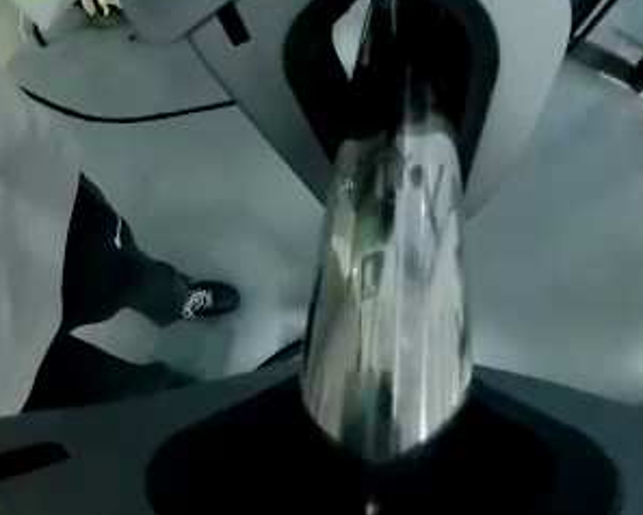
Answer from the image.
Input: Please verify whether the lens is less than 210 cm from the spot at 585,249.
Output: yes
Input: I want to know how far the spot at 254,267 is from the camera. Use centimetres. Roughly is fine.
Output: 107
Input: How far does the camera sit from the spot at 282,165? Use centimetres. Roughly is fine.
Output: 117
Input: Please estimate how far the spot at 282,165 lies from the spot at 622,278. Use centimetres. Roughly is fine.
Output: 158
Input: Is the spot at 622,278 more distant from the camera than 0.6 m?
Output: yes
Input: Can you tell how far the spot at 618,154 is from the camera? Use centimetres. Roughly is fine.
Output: 137
